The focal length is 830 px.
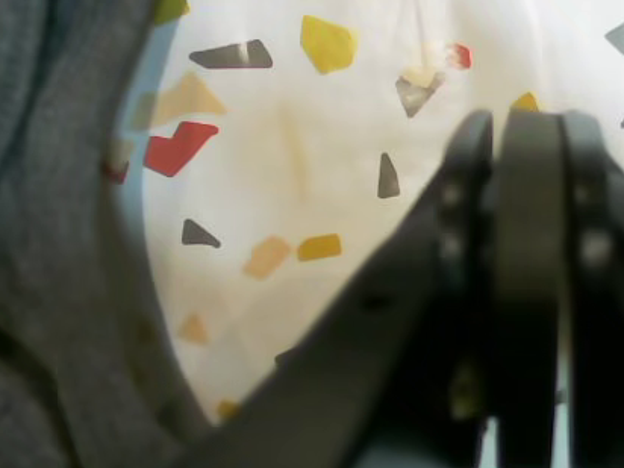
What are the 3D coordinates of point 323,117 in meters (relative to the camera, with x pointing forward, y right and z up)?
(0.186, 0.003, 0.025)

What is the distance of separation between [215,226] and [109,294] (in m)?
0.025

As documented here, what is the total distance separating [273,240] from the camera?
0.191 meters

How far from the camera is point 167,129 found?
195 millimetres

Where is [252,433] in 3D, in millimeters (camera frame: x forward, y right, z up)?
(71, -4, -16)

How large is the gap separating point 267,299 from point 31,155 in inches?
2.18

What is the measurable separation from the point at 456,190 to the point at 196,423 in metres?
0.110

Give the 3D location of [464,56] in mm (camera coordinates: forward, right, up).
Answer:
(178, 33, 38)

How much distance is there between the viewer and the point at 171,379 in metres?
0.195

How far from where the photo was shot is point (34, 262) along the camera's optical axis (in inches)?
7.67

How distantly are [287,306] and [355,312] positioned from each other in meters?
0.106

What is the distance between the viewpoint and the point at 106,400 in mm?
189

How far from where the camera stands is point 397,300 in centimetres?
8.6

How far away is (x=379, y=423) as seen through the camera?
0.072 meters

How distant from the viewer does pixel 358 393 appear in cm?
7.4

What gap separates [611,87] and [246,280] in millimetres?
90

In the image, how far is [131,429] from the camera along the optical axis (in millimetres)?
186

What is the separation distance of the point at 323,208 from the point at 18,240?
0.204 ft
